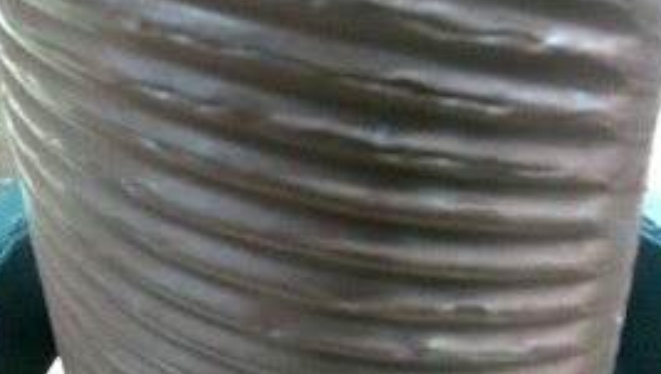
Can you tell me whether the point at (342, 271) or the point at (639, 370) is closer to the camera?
the point at (342, 271)
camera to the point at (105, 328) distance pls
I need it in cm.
5.5 cm
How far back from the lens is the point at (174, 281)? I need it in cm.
5.0 cm
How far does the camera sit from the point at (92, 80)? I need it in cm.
4.4 cm
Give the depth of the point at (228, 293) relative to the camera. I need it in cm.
4.9 cm
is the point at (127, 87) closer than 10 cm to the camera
yes
